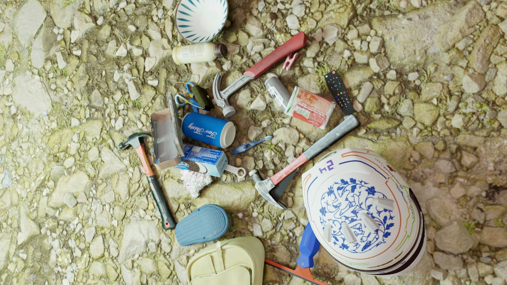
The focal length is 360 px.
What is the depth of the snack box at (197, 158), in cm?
106.4
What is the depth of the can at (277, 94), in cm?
99.5
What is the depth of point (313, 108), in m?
0.927
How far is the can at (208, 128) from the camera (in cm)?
105.4
